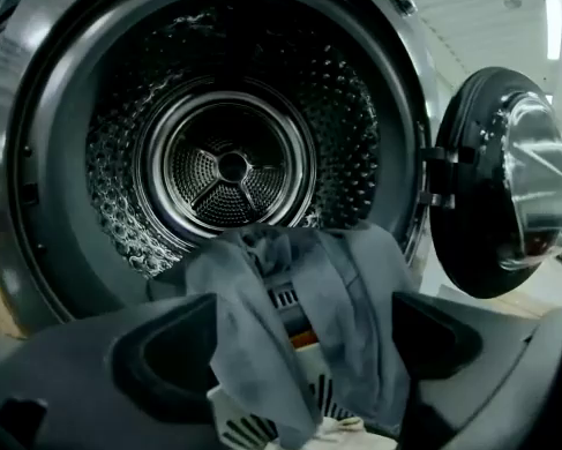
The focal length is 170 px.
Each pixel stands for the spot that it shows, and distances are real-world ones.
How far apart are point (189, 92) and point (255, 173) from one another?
325mm

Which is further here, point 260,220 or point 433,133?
point 260,220

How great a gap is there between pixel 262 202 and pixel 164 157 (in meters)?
0.344

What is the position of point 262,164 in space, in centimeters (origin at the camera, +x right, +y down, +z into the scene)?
(-6.6, -20.6, 57.5)

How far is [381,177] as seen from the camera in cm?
24.8

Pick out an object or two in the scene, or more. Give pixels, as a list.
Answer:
- grey garment (320, 310)

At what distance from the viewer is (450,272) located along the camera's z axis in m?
0.210

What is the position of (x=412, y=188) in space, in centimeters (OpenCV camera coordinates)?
(19.0, -5.1, 20.5)

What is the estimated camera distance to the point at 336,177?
0.511 metres

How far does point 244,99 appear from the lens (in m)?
0.478

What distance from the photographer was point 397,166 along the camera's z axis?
0.699 ft

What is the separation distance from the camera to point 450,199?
0.175 meters

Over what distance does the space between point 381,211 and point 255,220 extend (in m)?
0.446

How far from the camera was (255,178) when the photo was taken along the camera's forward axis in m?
0.581

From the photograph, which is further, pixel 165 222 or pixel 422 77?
pixel 165 222

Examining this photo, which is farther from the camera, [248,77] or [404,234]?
[248,77]

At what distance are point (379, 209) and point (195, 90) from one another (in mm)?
578

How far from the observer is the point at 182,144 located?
1.557ft
